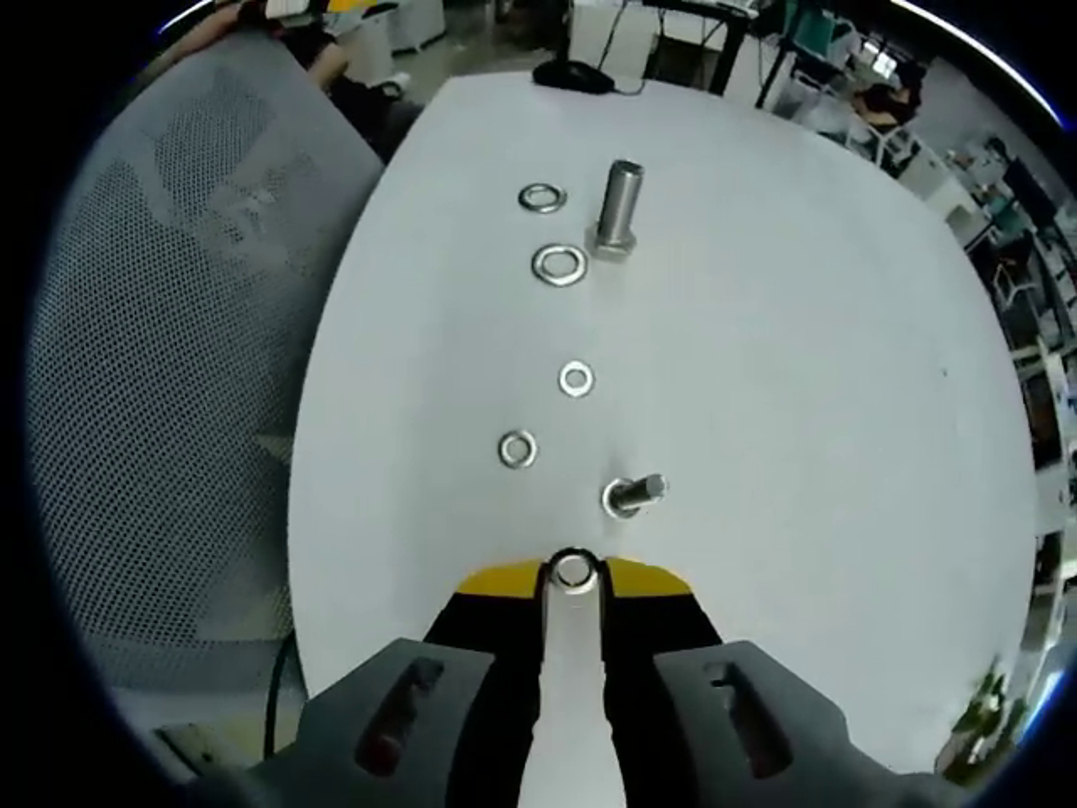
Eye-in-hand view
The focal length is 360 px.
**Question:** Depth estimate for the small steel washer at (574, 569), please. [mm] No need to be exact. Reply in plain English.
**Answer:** Close to 126 mm.

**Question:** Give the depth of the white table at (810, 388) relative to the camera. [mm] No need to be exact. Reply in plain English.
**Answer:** It's 200 mm away.

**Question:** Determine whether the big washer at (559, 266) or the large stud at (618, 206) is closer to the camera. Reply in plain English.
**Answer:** Closer: the large stud

